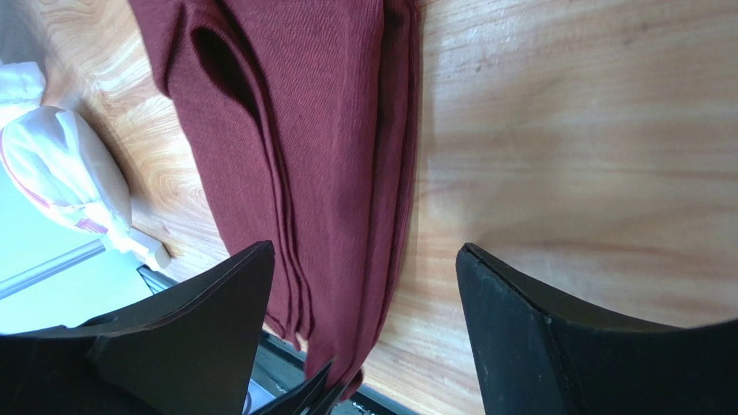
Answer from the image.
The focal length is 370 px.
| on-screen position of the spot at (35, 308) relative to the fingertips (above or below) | Below |
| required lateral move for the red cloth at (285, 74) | Left |
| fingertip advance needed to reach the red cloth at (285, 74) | 6.7 centimetres |
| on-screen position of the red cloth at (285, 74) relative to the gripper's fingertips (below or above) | Above |
